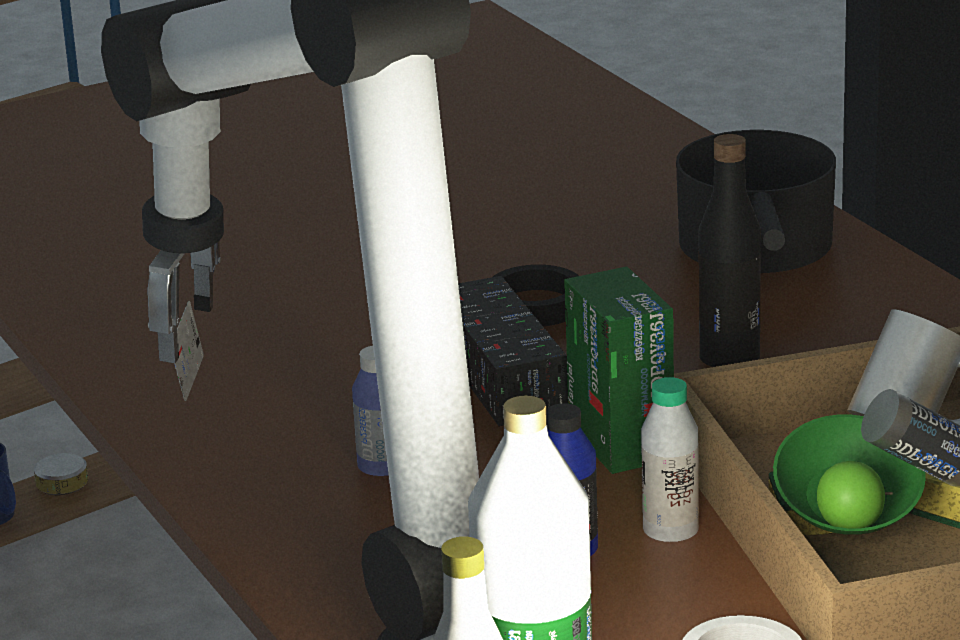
The card at 188,351 is at a depth of 8.0 feet.
The bottle at 533,532 is at a depth of 6.3 feet.
The box at 508,348 is at a depth of 8.4 feet.
The point at 826,557 is at a depth of 7.6 feet.
The point at 810,370 is at a depth of 8.2 feet.
The point at 107,93 is at a depth of 11.1 feet.
